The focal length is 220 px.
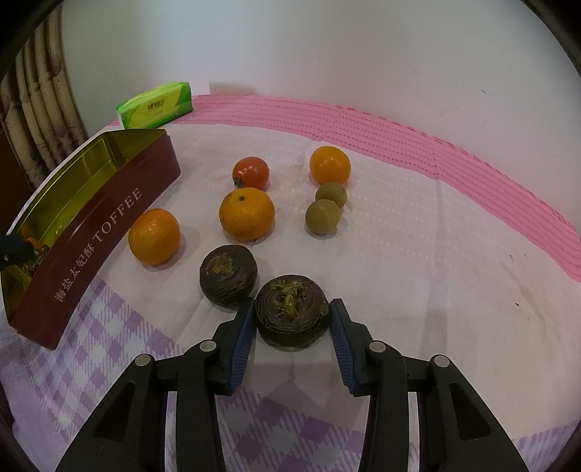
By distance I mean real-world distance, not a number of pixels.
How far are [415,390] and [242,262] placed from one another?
10.5 cm

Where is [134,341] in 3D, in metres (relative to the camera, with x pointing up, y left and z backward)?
(-0.061, 0.101, -0.107)

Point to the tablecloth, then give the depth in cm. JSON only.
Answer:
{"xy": [436, 254], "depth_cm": 15.1}

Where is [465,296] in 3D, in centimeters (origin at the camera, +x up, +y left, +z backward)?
(-3.8, -13.2, -13.0)

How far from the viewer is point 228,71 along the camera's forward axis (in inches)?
13.15

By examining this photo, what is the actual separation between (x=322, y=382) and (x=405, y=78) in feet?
1.286

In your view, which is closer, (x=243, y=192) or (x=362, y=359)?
(x=362, y=359)

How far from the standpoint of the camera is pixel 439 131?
0.902ft

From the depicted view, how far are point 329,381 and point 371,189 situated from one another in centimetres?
16.3

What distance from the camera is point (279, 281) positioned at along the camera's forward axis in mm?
114

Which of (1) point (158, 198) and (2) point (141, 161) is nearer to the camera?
(2) point (141, 161)

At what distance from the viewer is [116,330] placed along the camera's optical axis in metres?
0.109

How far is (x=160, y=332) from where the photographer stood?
11.3cm

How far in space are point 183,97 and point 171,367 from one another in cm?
40.6

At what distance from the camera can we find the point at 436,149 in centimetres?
25.9

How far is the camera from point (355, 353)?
74mm

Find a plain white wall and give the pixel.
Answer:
(363, 47)

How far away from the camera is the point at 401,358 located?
2.59 inches

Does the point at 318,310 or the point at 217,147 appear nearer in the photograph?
the point at 318,310
